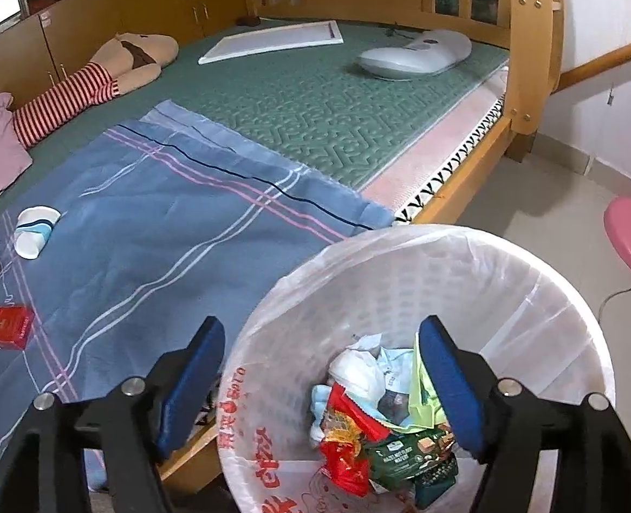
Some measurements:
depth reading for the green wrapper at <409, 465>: 26 cm
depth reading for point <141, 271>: 35 cm
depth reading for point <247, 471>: 18 cm
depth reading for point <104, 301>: 33 cm
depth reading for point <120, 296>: 33 cm
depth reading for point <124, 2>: 98 cm
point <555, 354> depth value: 21 cm
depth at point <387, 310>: 34 cm
